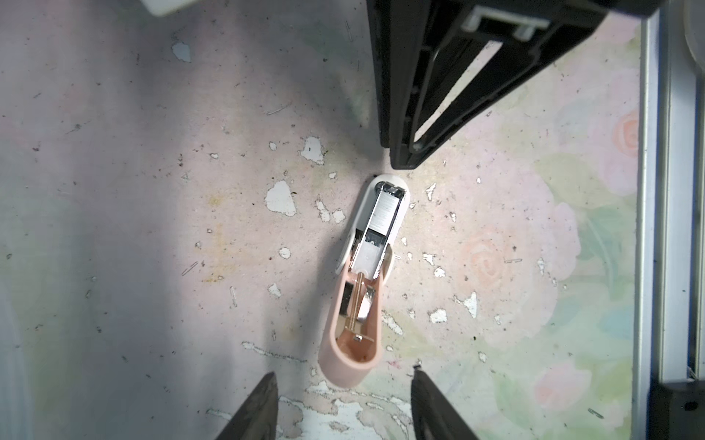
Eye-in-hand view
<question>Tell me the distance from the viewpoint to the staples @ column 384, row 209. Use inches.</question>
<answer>About 5.9 in</answer>
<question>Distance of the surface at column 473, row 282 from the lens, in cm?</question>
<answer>About 16.8 cm</answer>
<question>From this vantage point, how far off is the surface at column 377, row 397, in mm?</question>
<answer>About 165 mm</answer>
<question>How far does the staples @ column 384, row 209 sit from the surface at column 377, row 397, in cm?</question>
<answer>About 11.6 cm</answer>
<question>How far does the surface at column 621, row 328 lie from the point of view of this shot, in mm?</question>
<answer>About 177 mm</answer>
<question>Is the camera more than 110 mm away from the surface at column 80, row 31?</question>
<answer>Yes</answer>
